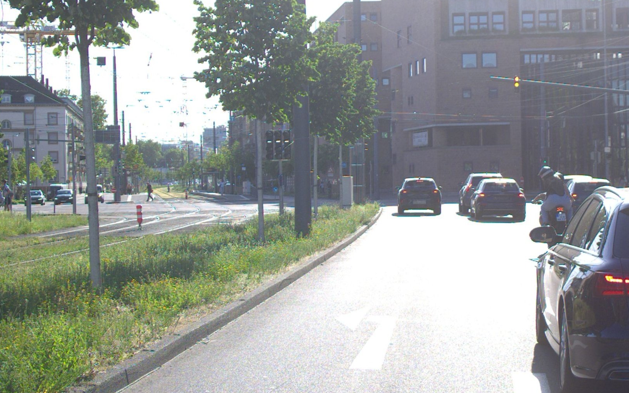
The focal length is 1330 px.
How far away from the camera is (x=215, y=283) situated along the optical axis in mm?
16501

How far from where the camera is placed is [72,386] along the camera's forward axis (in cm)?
804

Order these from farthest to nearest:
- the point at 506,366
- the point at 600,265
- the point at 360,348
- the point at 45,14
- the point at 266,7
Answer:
the point at 266,7
the point at 45,14
the point at 360,348
the point at 506,366
the point at 600,265

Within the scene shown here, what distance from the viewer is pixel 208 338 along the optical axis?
39.4ft

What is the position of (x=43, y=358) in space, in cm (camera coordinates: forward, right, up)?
(987, -200, -119)

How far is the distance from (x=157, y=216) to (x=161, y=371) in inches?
1362

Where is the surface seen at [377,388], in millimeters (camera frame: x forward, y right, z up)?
(9562, 448, -1367)

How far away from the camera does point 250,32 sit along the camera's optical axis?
24.9 m

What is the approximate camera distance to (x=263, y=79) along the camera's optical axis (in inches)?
1005

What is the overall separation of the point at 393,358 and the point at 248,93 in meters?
14.3

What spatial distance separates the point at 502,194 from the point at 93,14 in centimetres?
3399

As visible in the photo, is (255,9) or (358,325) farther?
(255,9)

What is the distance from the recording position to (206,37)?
84.8 ft

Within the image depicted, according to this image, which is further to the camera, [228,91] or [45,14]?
[228,91]

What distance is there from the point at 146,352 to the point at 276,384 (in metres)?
1.34

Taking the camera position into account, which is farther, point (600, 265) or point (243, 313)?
point (243, 313)

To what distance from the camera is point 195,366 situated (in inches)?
421

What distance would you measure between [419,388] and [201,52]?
661 inches

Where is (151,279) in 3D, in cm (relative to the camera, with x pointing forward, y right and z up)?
(1733, -212, -107)

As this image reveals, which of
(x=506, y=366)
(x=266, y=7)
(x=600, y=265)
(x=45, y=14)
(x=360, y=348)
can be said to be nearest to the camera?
(x=600, y=265)

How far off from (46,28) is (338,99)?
904 inches

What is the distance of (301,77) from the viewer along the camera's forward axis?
2524 centimetres

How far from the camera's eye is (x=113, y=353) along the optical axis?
10420mm
